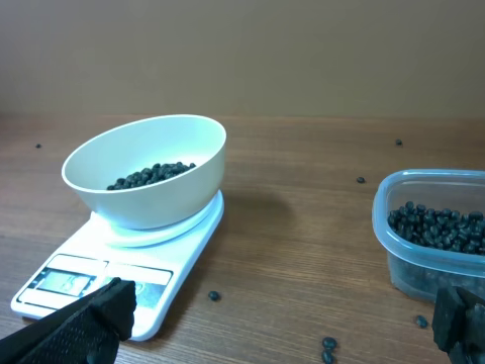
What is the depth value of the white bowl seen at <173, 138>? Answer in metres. In this image, the depth of the white bowl seen at <173, 138> is roughly 0.419 metres.
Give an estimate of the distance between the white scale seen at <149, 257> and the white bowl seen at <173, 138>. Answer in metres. The direct distance between the white scale seen at <149, 257> and the white bowl seen at <173, 138> works out to 0.163 metres.
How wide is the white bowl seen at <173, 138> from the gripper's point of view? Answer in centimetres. Measured across, the white bowl seen at <173, 138> comes to 13.5 centimetres.
